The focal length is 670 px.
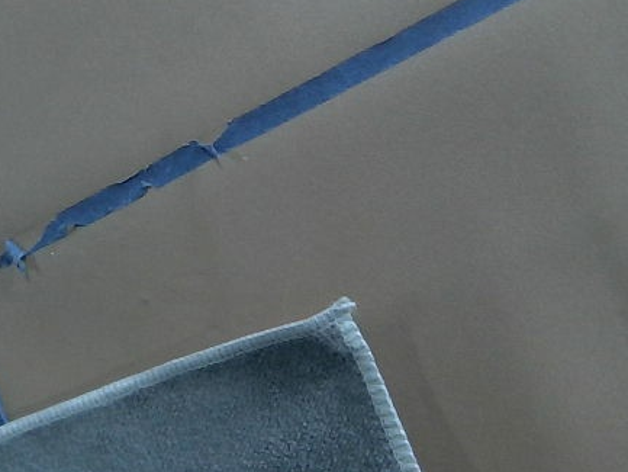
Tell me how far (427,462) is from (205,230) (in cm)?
11.6

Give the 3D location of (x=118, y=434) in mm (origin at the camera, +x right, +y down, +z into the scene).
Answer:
(-77, 78, 262)

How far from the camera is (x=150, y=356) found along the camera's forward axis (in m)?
0.26

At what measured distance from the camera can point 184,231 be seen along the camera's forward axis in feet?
0.84

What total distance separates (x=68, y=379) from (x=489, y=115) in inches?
7.51

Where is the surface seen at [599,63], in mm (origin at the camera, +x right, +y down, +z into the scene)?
(96, -58, 229)

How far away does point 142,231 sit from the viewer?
0.853 ft

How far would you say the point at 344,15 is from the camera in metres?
0.24

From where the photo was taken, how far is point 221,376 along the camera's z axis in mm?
253

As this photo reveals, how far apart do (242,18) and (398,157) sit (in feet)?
0.26

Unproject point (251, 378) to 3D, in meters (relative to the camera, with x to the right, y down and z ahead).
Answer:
(-0.023, 0.053, 0.250)

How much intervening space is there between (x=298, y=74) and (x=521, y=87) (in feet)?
0.26

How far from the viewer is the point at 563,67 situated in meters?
0.23

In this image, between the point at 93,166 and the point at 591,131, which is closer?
the point at 591,131

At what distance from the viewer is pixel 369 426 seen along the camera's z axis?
0.24 m

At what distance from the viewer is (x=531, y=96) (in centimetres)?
23.3

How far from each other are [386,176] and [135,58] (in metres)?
0.11

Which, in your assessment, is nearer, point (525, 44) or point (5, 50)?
point (525, 44)

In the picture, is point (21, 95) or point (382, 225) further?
point (21, 95)

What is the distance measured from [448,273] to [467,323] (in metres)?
0.02

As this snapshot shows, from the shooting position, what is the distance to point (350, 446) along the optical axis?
244mm
